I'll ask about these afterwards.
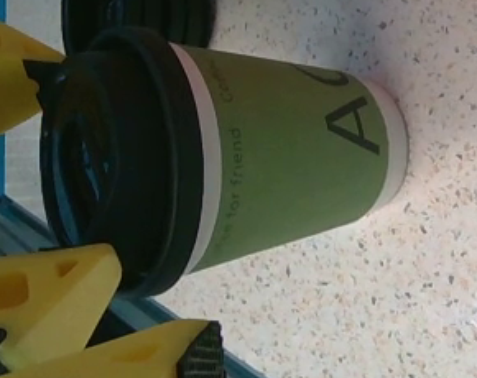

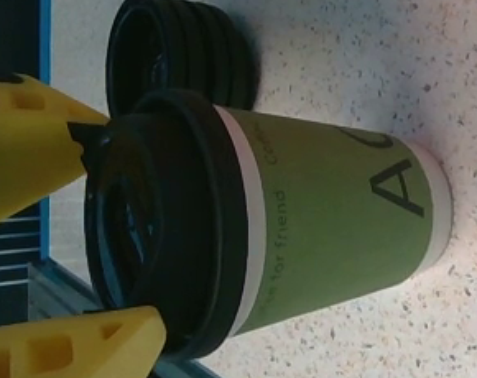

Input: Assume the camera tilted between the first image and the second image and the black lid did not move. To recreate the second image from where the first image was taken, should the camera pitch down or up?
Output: Up
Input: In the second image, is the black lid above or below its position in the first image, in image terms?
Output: Below
